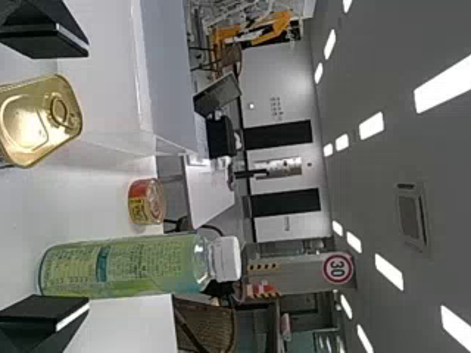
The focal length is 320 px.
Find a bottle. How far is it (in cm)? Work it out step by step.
Pixel: (153, 265)
Endpoints: (39, 271), (241, 261)
Apparent span = √((241 - 39)² + (271 - 261)²) = 202 px
Actual span ≈ 18.2 cm
Depth = focal length · actual span / apparent span = 320 · 18.2 / 202 = 28.8 cm
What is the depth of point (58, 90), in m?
0.266
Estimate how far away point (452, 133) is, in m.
2.826
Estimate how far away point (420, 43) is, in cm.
322.3
